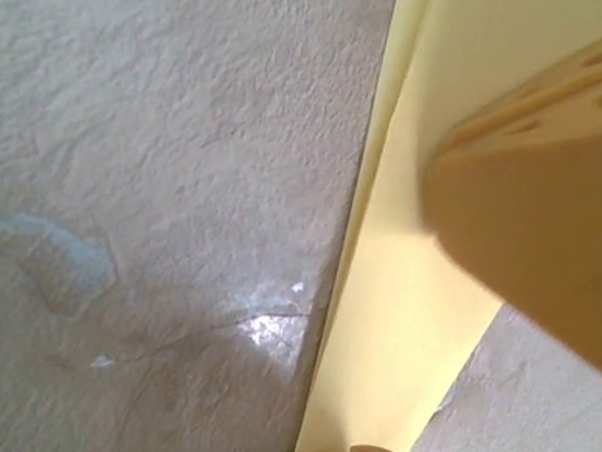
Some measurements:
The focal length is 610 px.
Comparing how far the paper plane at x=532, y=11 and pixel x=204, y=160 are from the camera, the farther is the paper plane at x=532, y=11.
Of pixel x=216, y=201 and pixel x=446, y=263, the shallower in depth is pixel x=216, y=201.
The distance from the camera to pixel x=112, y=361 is 6.9 centimetres.
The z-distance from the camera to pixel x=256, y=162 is 7.5 centimetres.
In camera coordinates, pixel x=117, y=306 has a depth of 6.9 centimetres.
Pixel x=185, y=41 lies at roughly 6.8 centimetres from the camera.
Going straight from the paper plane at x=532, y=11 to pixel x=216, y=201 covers 6.0 centimetres.
